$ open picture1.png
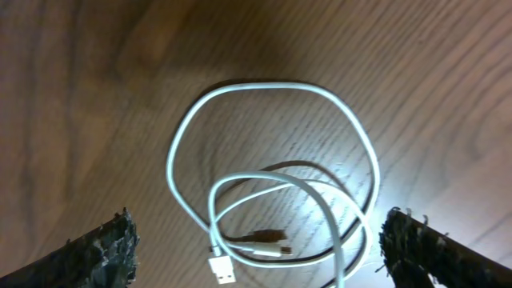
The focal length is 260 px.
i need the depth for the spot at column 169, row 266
~17.4 cm
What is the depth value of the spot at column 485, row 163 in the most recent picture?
~15.3 cm
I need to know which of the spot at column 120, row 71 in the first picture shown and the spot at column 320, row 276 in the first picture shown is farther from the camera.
the spot at column 320, row 276 in the first picture shown
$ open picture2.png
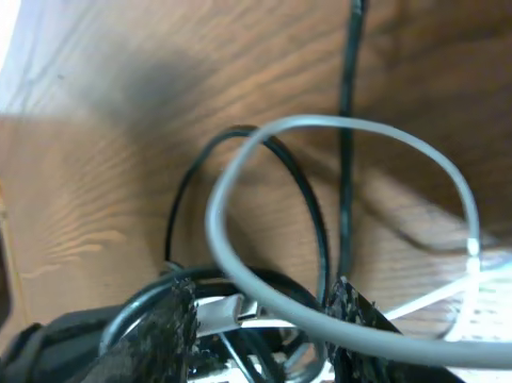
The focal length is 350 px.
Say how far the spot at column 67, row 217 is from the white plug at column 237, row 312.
~35.5 cm
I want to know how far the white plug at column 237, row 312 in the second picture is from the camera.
~13.8 cm
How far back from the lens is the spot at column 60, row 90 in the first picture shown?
~13.4 cm
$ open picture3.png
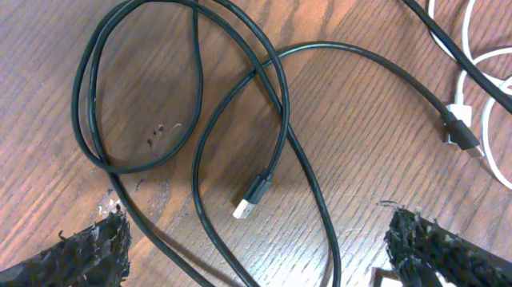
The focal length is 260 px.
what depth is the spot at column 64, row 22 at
~19.3 cm
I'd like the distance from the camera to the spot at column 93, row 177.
~17.8 cm
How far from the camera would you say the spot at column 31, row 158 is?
~18.1 cm
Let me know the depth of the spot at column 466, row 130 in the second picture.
~11.7 cm
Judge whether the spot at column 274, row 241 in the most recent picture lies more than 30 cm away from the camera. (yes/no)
no
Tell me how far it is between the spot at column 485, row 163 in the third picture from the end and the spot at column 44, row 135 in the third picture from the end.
~25.4 cm
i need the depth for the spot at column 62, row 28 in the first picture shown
~12.4 cm
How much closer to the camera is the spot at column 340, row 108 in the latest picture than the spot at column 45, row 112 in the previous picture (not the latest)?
25.1 cm
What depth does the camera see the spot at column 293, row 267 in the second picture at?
~17.7 cm
